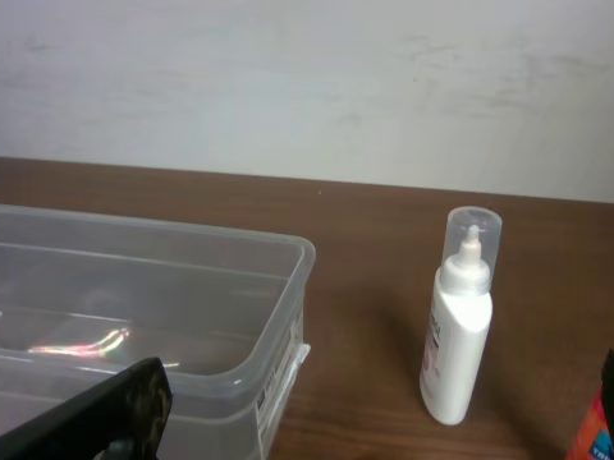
left or right of the gripper, the white squeeze bottle? Answer: right
How much further along its pointing direction must the tool tip go to reach the level of the container at [100, 291]? Answer: 21 cm
Left/right offset of the container at [100, 291] with respect to the end effector? Answer: left: 22 cm
Along the direction of approach, how far does the white squeeze bottle lie ahead of the tips? Answer: 13 cm
